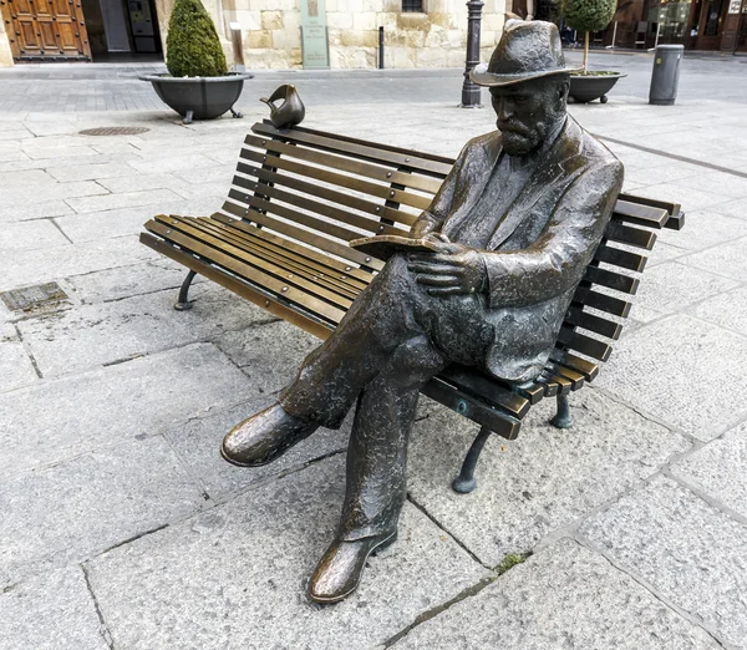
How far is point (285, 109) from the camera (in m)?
4.13
